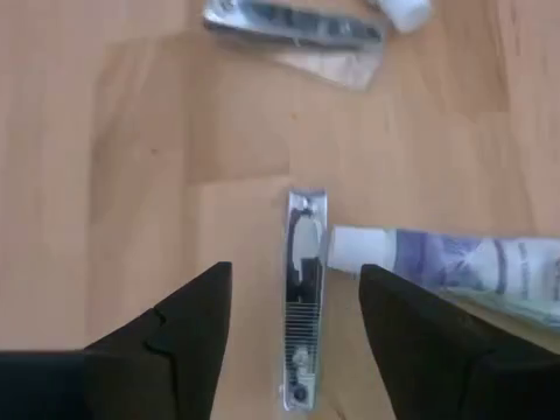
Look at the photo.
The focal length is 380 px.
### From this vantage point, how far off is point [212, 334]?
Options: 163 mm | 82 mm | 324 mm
82 mm

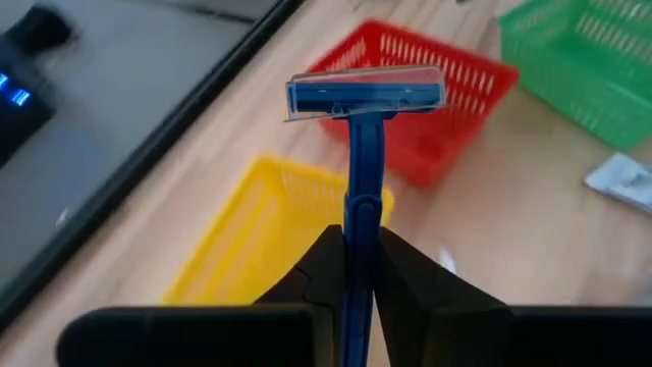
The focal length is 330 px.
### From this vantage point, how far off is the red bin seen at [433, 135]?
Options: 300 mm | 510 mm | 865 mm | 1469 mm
300 mm

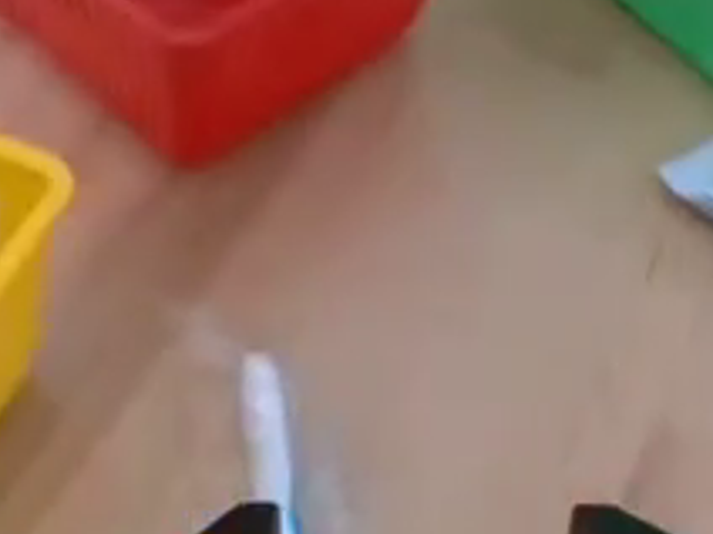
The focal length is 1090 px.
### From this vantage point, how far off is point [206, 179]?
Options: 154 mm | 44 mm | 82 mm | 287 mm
287 mm

